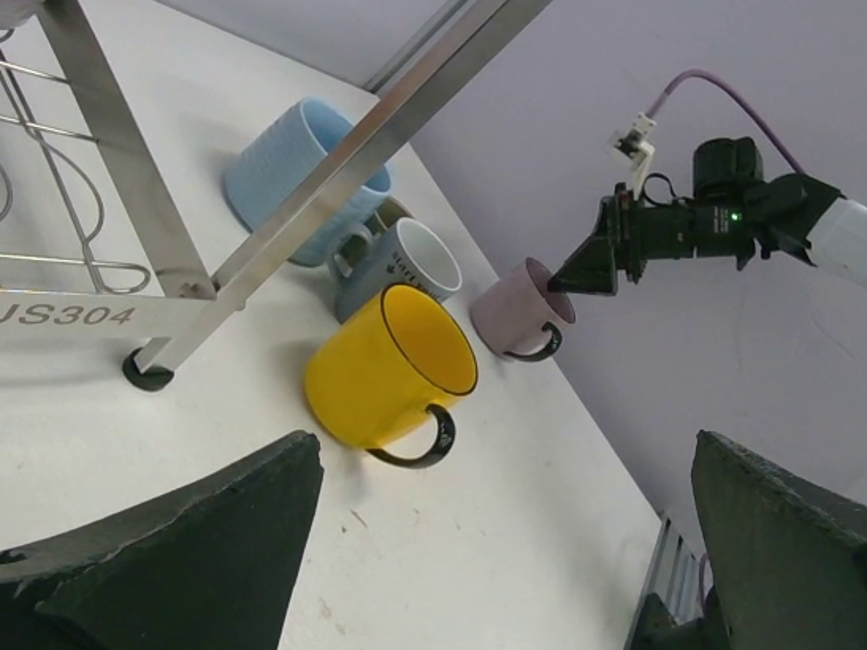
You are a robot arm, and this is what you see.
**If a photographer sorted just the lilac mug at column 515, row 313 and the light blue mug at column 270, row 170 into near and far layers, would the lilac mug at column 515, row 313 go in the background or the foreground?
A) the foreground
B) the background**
B)

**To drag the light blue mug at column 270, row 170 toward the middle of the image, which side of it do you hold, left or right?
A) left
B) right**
B)

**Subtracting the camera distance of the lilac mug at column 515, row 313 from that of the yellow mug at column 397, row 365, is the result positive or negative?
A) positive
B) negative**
B)

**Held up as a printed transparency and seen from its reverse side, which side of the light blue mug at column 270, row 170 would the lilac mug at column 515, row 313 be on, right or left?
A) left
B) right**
A)

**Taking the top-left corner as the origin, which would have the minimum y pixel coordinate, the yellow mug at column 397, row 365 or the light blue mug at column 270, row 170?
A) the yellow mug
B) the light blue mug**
B)

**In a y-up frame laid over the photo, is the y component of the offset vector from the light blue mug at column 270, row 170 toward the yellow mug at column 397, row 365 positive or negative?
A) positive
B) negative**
B)

